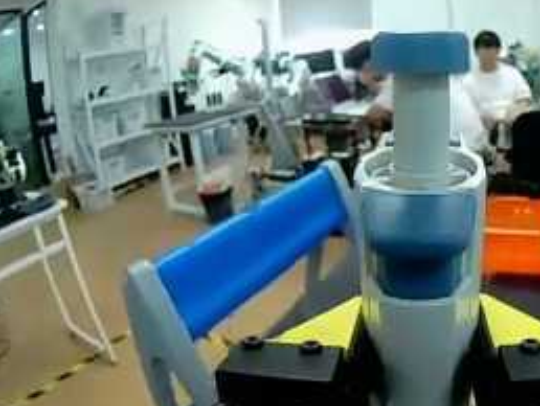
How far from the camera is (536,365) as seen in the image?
0.061 m

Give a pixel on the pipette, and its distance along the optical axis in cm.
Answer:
[421, 304], 7.9 cm

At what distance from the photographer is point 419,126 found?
7.6cm

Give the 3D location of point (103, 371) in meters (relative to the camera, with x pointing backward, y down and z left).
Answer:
(-1.851, 0.770, 0.811)

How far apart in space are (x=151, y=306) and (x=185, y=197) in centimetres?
390.5

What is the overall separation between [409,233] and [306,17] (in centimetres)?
666.8

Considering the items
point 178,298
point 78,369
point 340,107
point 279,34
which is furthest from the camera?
point 279,34

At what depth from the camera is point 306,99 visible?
333.4cm

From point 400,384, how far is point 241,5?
6.750m

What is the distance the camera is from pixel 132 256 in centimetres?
303.8

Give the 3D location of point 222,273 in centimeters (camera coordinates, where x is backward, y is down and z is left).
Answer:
(-38.1, 6.0, 4.2)

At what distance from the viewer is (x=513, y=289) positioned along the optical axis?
24.93 inches

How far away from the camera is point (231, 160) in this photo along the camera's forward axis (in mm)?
5501

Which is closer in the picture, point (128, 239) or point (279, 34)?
point (128, 239)

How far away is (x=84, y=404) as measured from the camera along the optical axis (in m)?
1.635

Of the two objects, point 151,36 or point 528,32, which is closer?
point 528,32

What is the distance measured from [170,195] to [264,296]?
177.9cm

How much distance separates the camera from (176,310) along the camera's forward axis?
0.341 metres
